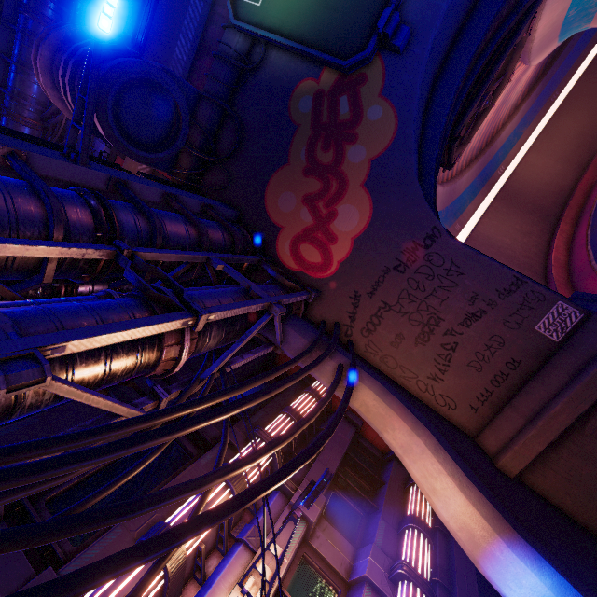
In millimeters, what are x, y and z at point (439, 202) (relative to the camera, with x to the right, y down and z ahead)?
(9580, -6481, 20234)

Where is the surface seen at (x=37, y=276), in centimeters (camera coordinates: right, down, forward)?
(-450, -38, 515)

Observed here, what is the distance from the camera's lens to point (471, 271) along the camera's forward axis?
844cm

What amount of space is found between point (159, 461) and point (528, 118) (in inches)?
1983

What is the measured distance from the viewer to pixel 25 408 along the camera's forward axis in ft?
11.4

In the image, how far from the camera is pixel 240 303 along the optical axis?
20.5 feet

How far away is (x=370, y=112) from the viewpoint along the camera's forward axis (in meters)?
9.19

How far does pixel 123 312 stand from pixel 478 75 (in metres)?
16.2

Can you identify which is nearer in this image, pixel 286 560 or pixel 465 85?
pixel 286 560

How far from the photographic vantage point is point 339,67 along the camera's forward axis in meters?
8.96

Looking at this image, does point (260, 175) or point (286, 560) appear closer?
point (286, 560)

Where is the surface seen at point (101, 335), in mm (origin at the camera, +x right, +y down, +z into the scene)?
(-2356, 440, 3564)

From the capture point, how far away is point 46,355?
10.3ft

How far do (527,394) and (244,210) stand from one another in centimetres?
1067

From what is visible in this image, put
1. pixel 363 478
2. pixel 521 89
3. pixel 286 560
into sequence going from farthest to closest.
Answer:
pixel 521 89
pixel 363 478
pixel 286 560

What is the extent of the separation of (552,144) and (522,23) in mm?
33577

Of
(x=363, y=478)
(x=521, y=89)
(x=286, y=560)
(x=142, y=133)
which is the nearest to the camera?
(x=286, y=560)

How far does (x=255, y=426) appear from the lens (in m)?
9.29

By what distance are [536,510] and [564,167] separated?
4248 cm

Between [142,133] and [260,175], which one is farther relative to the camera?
[260,175]

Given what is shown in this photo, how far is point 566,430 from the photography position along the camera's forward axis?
7.50 m

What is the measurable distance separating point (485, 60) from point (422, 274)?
970cm

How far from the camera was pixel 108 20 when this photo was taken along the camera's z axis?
18.8 feet
